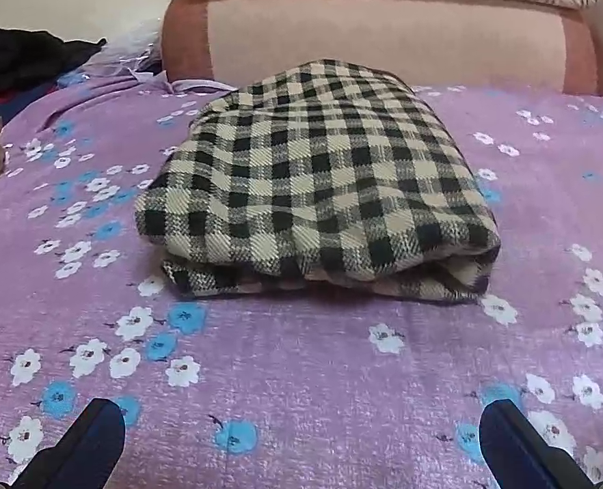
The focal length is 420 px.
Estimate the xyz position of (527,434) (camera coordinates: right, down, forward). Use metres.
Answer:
(0.054, 0.044, 0.083)

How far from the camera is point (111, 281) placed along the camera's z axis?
0.886 feet

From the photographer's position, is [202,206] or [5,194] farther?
[5,194]

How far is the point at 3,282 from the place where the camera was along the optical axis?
0.273 metres

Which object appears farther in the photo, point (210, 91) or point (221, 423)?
point (210, 91)

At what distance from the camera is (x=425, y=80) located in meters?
0.648

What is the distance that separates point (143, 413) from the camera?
0.182 meters

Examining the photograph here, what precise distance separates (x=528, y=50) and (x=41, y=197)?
77.1cm

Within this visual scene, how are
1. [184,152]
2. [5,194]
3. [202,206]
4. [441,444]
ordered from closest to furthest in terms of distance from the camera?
[441,444], [202,206], [184,152], [5,194]

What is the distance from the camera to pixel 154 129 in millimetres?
513

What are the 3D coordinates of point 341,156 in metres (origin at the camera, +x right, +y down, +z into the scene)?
(0.026, -0.058, 0.272)

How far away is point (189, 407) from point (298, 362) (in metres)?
0.059

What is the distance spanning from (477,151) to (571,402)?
305mm

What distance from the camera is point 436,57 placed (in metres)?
0.630

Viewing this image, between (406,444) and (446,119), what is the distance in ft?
1.405

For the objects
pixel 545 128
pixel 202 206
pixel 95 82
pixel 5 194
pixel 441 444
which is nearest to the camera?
pixel 441 444

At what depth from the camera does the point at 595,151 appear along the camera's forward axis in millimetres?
417

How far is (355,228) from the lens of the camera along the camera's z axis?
223 mm

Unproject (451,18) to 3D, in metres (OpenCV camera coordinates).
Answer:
(0.248, -0.385, 0.602)

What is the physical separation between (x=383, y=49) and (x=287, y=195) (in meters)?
0.488

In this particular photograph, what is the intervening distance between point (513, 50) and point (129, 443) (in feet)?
2.525

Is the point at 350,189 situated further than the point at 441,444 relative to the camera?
Yes

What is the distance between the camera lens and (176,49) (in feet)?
2.165
